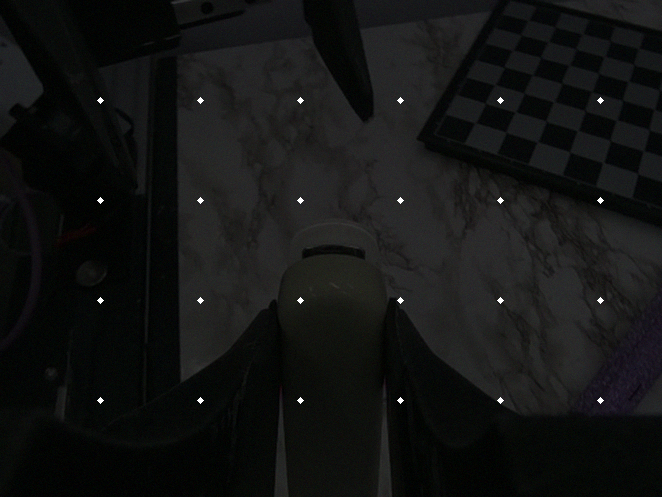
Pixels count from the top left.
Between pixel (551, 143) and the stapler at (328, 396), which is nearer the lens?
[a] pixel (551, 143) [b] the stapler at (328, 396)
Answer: [b] the stapler at (328, 396)
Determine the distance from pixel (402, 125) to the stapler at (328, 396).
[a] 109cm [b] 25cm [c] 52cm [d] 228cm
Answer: [c] 52cm
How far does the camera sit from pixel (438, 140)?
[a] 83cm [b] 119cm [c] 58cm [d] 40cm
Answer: [c] 58cm
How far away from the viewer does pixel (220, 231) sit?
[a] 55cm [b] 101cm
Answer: [a] 55cm
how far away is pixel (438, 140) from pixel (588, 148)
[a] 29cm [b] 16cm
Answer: [b] 16cm
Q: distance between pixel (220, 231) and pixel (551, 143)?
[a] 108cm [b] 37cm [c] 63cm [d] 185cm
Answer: [b] 37cm
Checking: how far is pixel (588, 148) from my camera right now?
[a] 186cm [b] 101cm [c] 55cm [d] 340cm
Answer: [c] 55cm
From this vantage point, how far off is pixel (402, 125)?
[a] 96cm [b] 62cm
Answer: [b] 62cm
